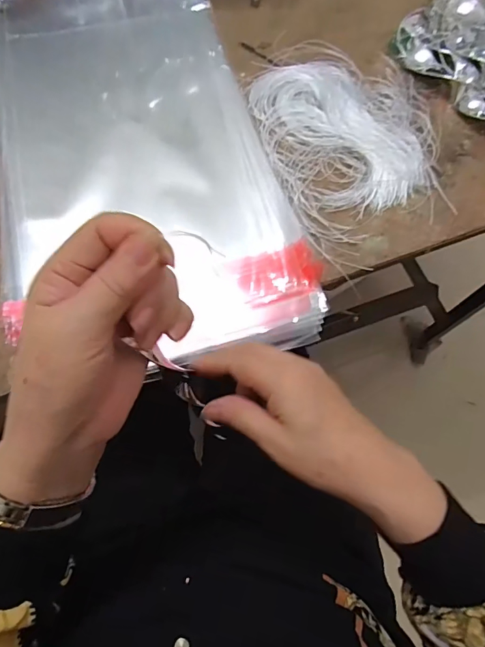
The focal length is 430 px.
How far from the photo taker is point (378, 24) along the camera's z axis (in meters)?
0.511

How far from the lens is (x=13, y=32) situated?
1.488 ft

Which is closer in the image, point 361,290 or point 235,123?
point 235,123

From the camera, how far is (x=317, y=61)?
47.5 cm

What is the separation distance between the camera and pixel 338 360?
4.291 feet

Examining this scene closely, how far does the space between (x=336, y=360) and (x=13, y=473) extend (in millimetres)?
1177

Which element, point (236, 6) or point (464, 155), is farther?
point (236, 6)

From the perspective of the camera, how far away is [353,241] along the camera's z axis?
39.4 centimetres

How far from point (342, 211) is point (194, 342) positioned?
18.4 centimetres

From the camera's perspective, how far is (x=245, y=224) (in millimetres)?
385

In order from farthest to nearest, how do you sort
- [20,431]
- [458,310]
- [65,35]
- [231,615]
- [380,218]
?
[458,310], [65,35], [380,218], [231,615], [20,431]

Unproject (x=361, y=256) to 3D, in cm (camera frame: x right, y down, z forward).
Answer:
(10.3, -5.8, 39.1)

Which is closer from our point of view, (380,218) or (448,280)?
(380,218)

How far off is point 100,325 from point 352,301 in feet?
3.019

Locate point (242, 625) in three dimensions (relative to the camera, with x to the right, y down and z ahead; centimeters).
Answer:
(0.0, 20.4, 28.2)

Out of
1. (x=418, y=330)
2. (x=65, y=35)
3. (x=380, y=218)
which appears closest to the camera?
(x=380, y=218)

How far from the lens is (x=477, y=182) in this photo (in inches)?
16.84

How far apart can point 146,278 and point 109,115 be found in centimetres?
31.7

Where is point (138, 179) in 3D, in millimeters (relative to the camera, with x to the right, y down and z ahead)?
(-100, -137, 411)

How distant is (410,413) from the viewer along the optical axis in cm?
113.4

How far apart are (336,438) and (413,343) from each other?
3.093ft

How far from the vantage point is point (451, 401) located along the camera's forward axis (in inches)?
43.78

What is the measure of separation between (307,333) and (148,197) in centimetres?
19.2
